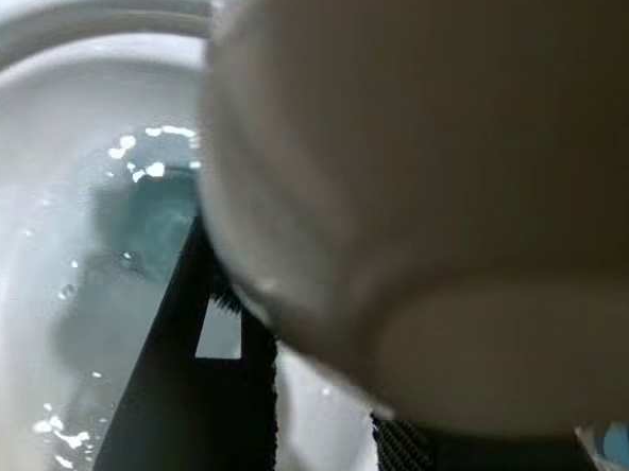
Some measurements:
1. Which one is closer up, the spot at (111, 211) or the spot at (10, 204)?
spot at (10, 204)
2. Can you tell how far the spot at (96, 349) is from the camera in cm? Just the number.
42.7
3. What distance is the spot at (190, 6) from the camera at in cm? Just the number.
28.4
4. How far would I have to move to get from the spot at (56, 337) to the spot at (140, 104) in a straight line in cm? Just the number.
15.7
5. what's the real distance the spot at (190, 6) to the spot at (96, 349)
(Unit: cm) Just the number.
23.8
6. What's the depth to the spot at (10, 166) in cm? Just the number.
35.6
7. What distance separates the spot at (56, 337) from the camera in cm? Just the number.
41.4
